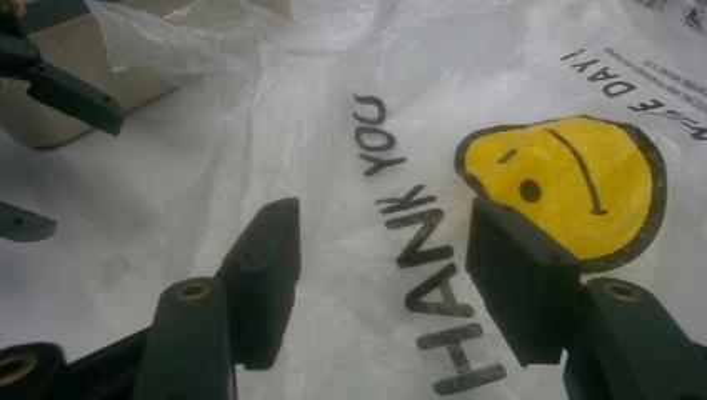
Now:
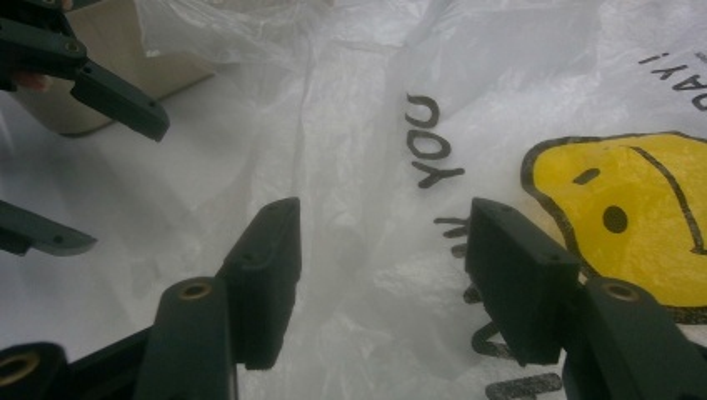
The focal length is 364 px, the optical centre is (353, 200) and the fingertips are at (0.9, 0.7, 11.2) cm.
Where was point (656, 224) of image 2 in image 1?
[564, 193]
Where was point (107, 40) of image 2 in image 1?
[74, 57]
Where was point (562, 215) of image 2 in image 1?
[483, 189]
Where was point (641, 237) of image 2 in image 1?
[551, 204]
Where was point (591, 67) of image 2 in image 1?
[521, 65]
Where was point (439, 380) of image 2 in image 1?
[377, 336]
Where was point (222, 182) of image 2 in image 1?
[187, 182]
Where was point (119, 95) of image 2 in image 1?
[73, 91]
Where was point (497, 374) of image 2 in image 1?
[428, 328]
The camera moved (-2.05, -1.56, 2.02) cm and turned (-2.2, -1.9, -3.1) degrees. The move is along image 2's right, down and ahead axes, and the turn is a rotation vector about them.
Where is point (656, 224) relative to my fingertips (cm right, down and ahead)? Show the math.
In image 1: (564, 193)
Lens distortion: small
Corrected for the turn = (564, 193) rotated by (2.2, 1.9, 3.1) degrees = (581, 191)
Disparity in x = 581 - 656 = -75 px
Pixels from centre = 581 - 353 = 228 px
Depth = (focal length * move right - pixels from centre * move ahead) / disparity = (364 * (-2.05) - 228 * 2.02) / (-75) = (-746.2 - 460.56) / (-75) = -1206.76 / (-75) = 16.1 cm
Right of the camera ~ 13.6 cm
Down from the camera ~ 1.1 cm
Offset = (right, down, depth) - fingertips = (13.6, 1.1, 16.1) - (0.9, 0.7, 11.2) = (12.7, 0.4, 4.9) cm
Would closing now pinch that exact spot? no
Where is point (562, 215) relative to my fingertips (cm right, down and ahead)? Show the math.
In image 1: (483, 189)
Lens distortion: small
Corrected for the turn = (483, 189) rotated by (2.2, 1.9, 3.1) degrees = (498, 182)
Disparity in x = 498 - 562 = -64 px
Pixels from centre = 498 - 353 = 145 px
Depth = (focal length * move right - pixels from centre * move ahead) / disparity = (364 * (-2.05) - 145 * 2.02) / (-64) = (-746.2 - 292.9) / (-64) = -1039.1 / (-64) = 16.2 cm
Right of the camera = (x - centre x) * depth / focal length = (562 - 353) * 16.2 / 364 = 9.3 cm
Down from the camera = (y - centre y) * depth / focal length = (215 - 200) * 16.2 / 364 = 0.7 cm
Offset = (right, down, depth) - fingertips = (9.3, 0.7, 16.2) - (0.9, 0.7, 11.2) = (8.4, 0.0, 5.0) cm
Would closing now pinch that exact spot? no
